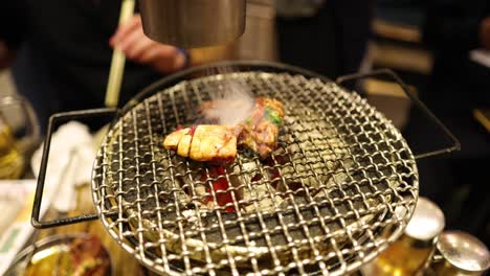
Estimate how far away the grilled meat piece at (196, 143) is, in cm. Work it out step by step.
Endpoints: (162, 142), (237, 144)
True size ≈ 6.4 cm
Apparent size = √((237 − 162)² + (144 − 142)²) = 75 px
Focal length ≈ 460 px
Depth = focal length × true size ÷ apparent size = 460 × 6.4 ÷ 75 = 39.3 cm
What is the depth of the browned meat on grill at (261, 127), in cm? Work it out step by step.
Endpoints: (279, 100), (250, 149)
True size ≈ 5.2 cm
Apparent size = √((279 − 250)² + (149 − 100)²) = 57 px
Depth = focal length × true size ÷ apparent size = 460 × 5.2 ÷ 57 = 42.0 cm
